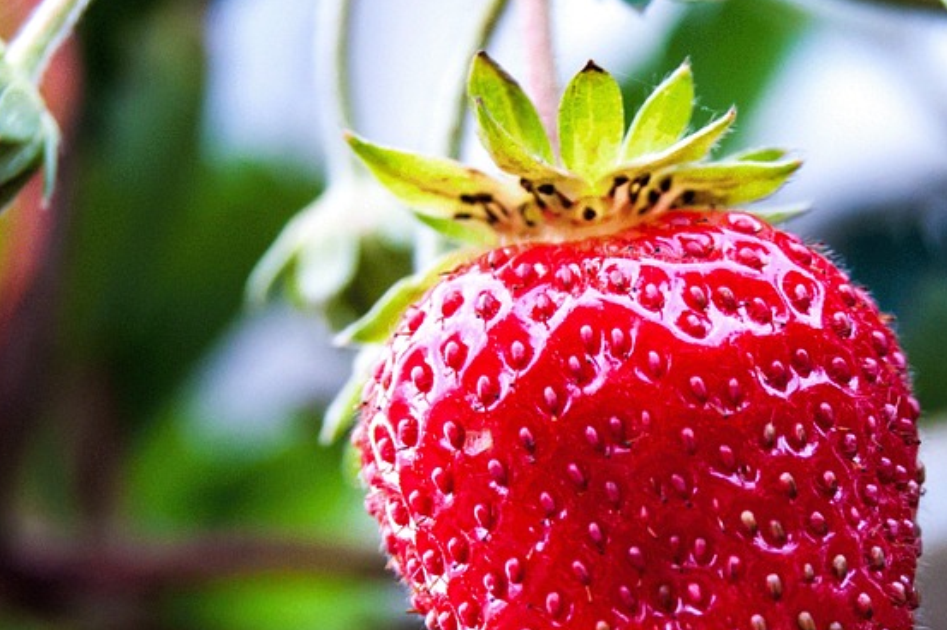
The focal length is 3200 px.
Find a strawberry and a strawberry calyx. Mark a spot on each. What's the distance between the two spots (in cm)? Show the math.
Strawberry: at (651, 492), depth ≈ 14.5 cm
Strawberry calyx: at (576, 163), depth ≈ 15.0 cm
Gap across the image ≈ 1.6 cm
Depth gap = 15.0 − 14.5 = 0.5 cm
Total distance = √(gap across the image² + depth gap²) = √(1.6² + 0.5²) = 1.7 cm
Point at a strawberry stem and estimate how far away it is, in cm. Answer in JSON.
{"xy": [339, 29], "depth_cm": 17.4}
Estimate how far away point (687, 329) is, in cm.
14.8
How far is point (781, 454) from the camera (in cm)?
14.6
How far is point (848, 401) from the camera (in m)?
0.15
